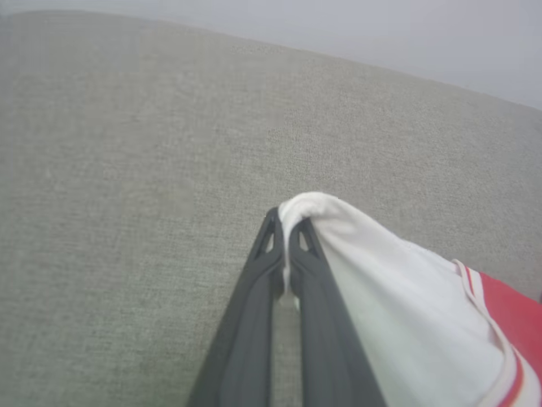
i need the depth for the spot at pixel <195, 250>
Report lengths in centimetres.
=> ~17.1 cm
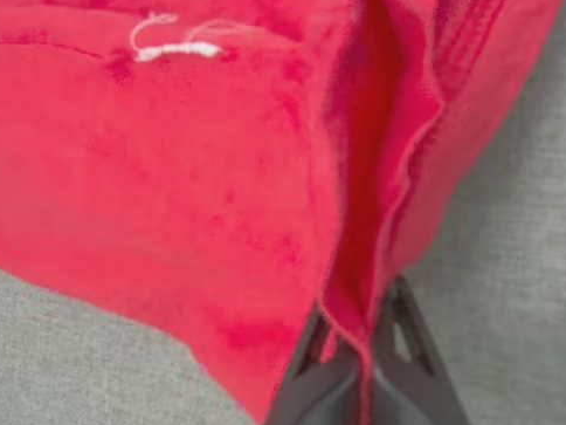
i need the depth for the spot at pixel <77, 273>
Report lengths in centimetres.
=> ~18.6 cm
